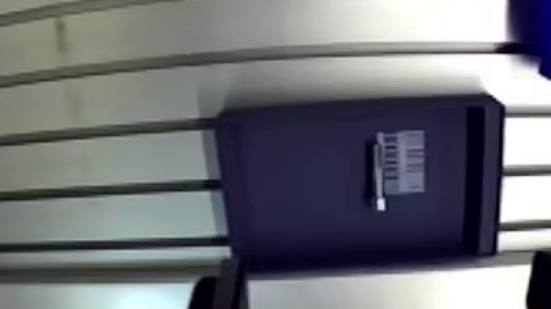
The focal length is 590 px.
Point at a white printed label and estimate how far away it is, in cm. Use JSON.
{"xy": [403, 162], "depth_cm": 44.4}
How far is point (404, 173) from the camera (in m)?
0.45
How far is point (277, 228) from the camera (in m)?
0.47
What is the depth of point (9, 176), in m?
0.46
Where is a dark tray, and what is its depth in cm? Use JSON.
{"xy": [306, 224], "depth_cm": 46.6}
